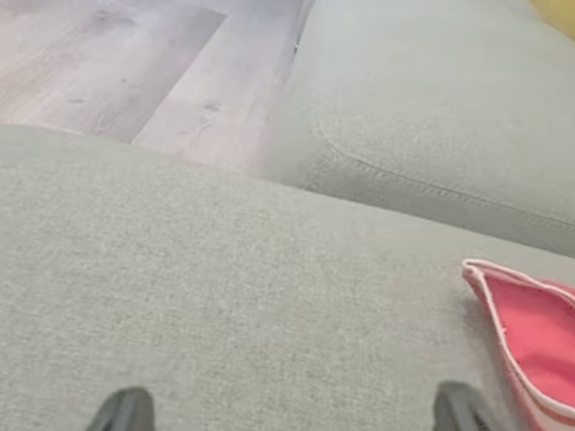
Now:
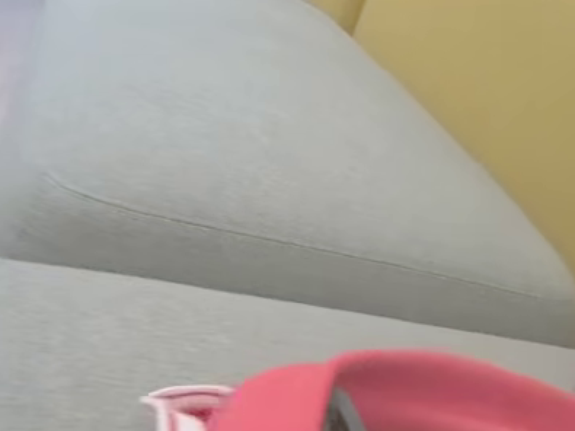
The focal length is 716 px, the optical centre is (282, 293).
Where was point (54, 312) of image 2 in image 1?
[359, 216]
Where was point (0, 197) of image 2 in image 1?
[291, 162]
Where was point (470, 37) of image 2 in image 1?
out of view
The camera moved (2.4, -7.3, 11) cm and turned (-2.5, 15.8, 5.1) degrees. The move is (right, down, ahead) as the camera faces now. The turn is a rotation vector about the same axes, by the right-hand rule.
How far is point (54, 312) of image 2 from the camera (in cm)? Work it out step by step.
Match in image 1: (359, 216)
Lens distortion: small
Corrected for the turn = (359, 216) rotated by (2.5, -15.8, -5.1) degrees = (151, 185)
Parallax in y = 185 - 312 = -127 px
Pixels from centre = 185 - 293 = -108 px
Depth = (focal length * move down - pixels from centre * move ahead) / parallax = (716 * (-7.3) - (-108) * 11) / (-127) = (-5226.8 - (-1188)) / (-127) = -4038.8 / (-127) = 31.8 cm
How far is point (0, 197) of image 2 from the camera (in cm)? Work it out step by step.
Match in image 1: (291, 162)
Lens distortion: small
Corrected for the turn = (291, 162) rotated by (2.5, -15.8, -5.1) degrees = (74, 132)
Parallax in x = 74 - 0 = 74 px
Pixels from centre = 74 - 282 = -208 px
Depth = (focal length * move right - pixels from centre * move ahead) / parallax = (716 * 2.4 - (-208) * 11) / 74 = (1718.4 - (-2288)) / 74 = 4006.4 / 74 = 54.1 cm
